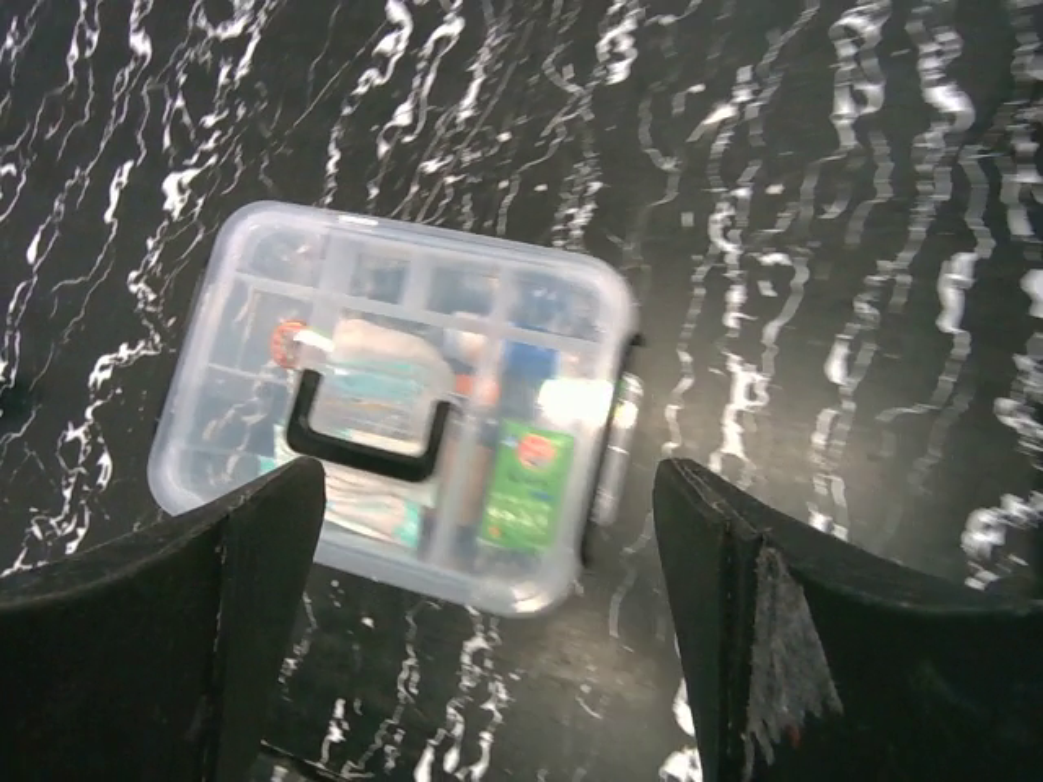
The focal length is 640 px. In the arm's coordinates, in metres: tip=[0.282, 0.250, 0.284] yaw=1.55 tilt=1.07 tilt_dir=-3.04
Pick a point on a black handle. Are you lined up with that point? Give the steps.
Black handle: at (408, 468)
Going straight down, the gripper lands at: (564, 488)
Gap right in the picture ≈ -0.070 m
Gap up in the picture ≈ 0.011 m
Picture right, in the arm's axes = (cos(yaw), sin(yaw)) = (cos(1.55), sin(1.55)) = (0.021, 1.000)
Picture up, in the arm's axes = (-sin(yaw), cos(yaw)) = (-1.000, 0.021)
Move = gap right · picture right + gap up · picture up = -0.070 · (0.021, 1.000) + 0.011 · (-1.000, 0.021) = (-0.012, -0.070) m
New position = tip + move = (0.282, 0.250) + (-0.012, -0.070) = (0.270, 0.180) m
Length of the move = √((-0.012)² + (-0.070)²) = 0.071 m
Lined up (within 0.02 m)? 0.071 ≥ 0.02, so no
